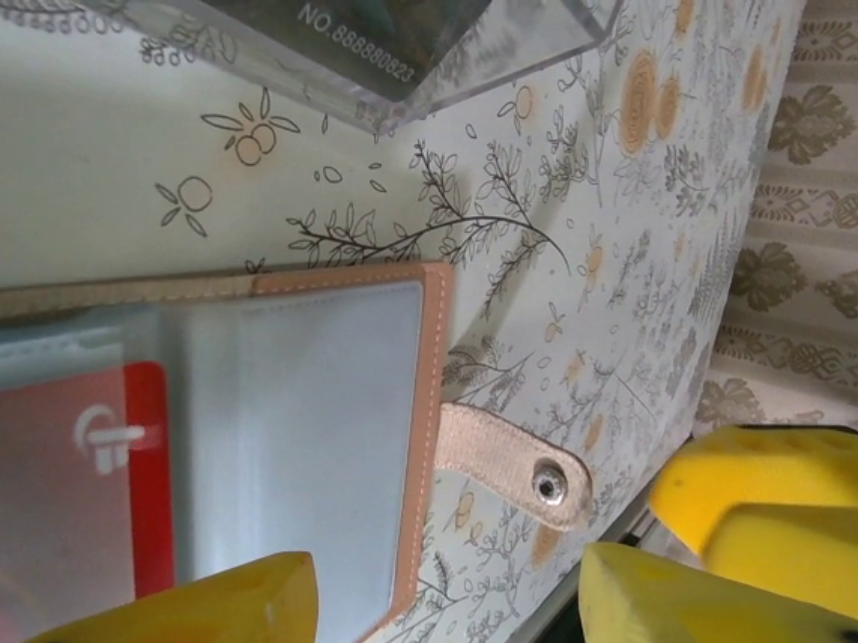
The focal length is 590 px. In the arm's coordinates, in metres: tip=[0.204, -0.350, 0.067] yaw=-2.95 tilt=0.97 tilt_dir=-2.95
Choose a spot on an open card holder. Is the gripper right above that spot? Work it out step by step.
Open card holder: at (313, 406)
Where the gripper would land: (283, 492)
Error right in the image ≈ 0.010 m
Error up in the image ≈ 0.014 m
Image right, in the arm's axes = (cos(yaw), sin(yaw)) = (cos(-2.95), sin(-2.95)) = (-0.982, -0.190)
Image up, in the arm's axes = (-sin(yaw), cos(yaw)) = (0.190, -0.982)
Move = error right × image right + error up × image up = 0.010 × (-0.982, -0.190) + 0.014 × (0.190, -0.982) = (-0.007, -0.016) m
New position = tip + move = (0.204, -0.350) + (-0.007, -0.016) = (0.197, -0.366) m
Distance to move = √((-0.007)² + (-0.016)²) = 0.017 m
Lined up (within 0.02 m)? 0.017 < 0.02, so yes
